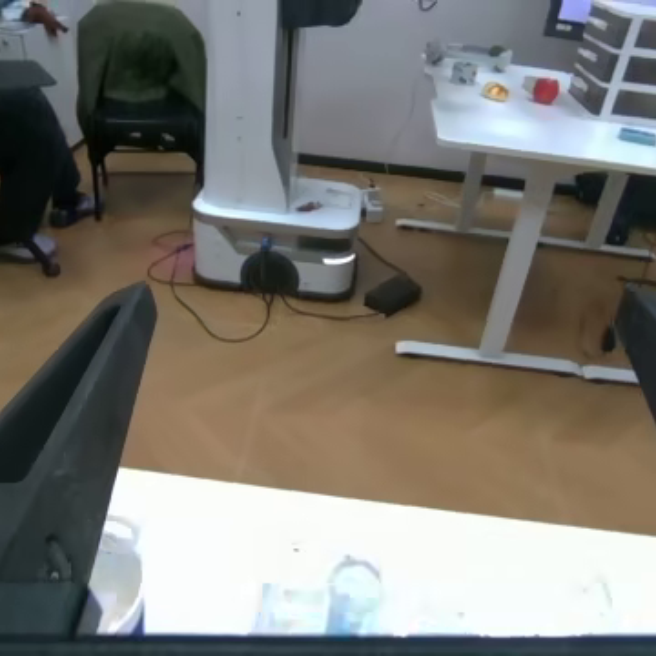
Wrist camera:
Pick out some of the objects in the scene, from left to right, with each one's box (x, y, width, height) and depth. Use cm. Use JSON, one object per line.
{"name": "dark green jacket", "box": [77, 0, 129, 135], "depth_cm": 237.1}
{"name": "black office chair", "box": [78, 2, 128, 218], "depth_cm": 241.9}
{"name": "black power adapter", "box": [364, 275, 57, 42], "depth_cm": 207.9}
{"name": "red mug", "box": [532, 78, 27, 26], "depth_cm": 182.8}

